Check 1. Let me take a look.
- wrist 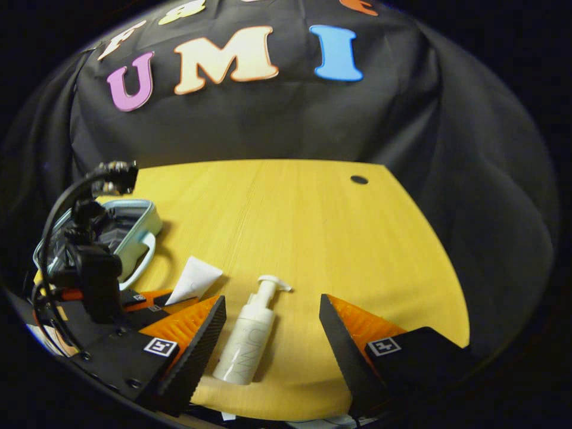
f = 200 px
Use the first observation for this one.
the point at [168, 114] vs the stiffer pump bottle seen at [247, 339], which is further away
The point at [168, 114]
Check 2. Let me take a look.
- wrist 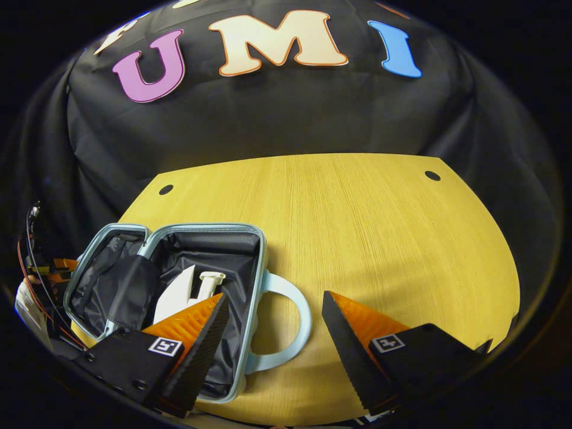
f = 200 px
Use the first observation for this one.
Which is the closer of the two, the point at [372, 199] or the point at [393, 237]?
The point at [393, 237]
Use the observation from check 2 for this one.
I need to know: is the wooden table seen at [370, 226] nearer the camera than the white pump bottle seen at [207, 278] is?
No
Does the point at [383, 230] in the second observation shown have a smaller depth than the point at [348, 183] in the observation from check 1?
Yes
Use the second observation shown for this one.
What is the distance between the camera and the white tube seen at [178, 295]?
24.3 cm
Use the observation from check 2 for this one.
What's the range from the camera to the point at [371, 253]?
31.7 cm
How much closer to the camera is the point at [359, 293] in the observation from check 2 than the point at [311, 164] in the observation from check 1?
38.7 cm
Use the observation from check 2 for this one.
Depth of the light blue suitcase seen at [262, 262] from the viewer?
24.0 cm
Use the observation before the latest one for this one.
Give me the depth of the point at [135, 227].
25.8 cm
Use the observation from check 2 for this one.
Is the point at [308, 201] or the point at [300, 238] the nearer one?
The point at [300, 238]
